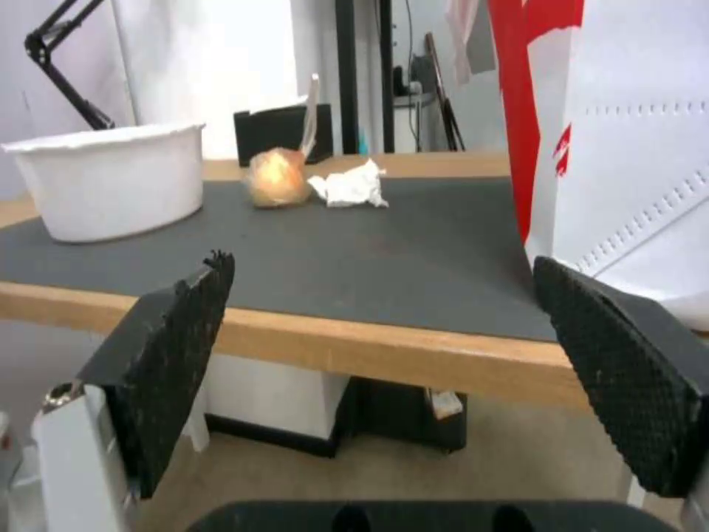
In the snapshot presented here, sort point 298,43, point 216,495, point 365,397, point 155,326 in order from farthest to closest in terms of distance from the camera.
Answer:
point 365,397 → point 216,495 → point 298,43 → point 155,326

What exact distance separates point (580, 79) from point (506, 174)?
380 mm

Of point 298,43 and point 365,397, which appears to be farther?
point 365,397

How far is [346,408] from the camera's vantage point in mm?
1346

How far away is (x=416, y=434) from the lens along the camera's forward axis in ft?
3.947

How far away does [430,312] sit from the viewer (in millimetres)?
252

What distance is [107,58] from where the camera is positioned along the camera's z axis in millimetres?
1087

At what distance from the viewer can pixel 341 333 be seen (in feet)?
0.794

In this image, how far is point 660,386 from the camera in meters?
0.074

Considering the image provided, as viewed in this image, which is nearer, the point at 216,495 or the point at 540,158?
the point at 540,158

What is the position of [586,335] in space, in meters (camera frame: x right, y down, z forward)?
(0.063, 0.014, 0.098)

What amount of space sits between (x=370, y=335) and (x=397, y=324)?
0.021m

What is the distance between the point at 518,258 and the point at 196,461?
1.274 meters

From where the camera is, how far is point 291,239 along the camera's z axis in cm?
40.1

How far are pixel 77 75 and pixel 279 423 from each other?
1.036 meters

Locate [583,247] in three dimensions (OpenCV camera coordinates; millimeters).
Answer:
(138, -8, 219)

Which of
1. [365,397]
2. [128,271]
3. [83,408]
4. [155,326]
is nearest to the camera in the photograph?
[83,408]

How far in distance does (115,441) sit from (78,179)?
16.98 inches

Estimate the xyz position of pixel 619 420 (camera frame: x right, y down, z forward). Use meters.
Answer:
(0.063, 0.028, 0.086)

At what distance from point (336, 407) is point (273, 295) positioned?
1091 mm

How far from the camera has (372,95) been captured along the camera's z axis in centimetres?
137.4

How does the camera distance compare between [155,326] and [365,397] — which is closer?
[155,326]

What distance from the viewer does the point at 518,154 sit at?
26.1 cm
